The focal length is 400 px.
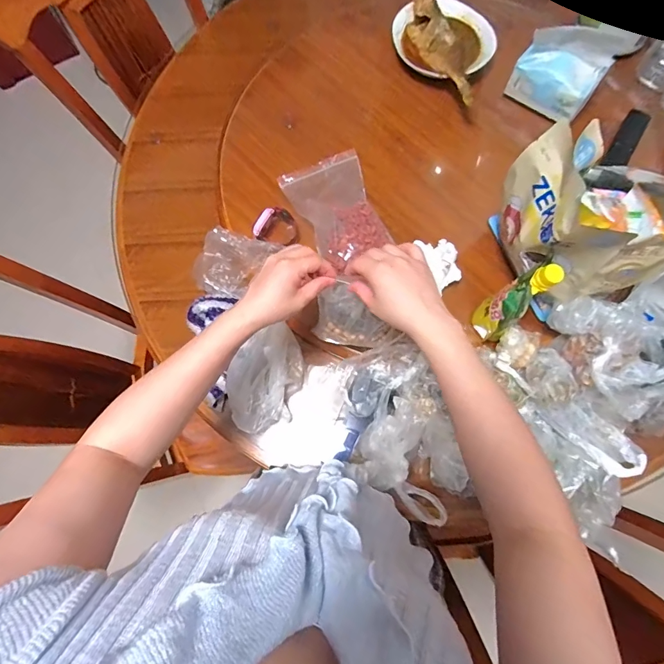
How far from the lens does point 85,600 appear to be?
0.203 m

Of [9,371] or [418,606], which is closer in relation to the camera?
[418,606]

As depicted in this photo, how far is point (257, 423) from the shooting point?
0.603 metres

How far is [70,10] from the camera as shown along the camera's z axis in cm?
80.5

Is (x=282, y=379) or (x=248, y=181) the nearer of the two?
(x=282, y=379)

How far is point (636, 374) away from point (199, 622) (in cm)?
58.0

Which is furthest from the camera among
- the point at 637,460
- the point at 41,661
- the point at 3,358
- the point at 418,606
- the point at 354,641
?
the point at 3,358

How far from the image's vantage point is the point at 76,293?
0.773 m

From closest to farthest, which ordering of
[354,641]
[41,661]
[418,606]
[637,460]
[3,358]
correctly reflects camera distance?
[41,661] → [354,641] → [418,606] → [637,460] → [3,358]

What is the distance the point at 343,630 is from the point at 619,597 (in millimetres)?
515

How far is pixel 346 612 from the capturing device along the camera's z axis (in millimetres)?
235

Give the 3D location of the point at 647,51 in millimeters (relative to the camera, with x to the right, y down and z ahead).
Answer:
(611, -543, 774)

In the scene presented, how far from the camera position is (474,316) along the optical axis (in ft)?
2.077

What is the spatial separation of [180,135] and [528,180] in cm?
67.6

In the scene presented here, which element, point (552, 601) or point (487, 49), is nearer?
point (552, 601)

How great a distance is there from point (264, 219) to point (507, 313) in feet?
1.303

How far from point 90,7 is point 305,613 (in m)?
1.140

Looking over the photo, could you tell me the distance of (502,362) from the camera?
560mm

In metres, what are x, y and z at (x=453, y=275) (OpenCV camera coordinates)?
(0.191, -0.089, 0.629)

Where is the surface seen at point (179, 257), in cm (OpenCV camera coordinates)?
(-28.8, -14.1, 75.5)

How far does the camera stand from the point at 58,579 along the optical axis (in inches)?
8.43

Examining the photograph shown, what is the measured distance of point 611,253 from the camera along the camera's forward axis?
449 millimetres

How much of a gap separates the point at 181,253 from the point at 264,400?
0.345 metres
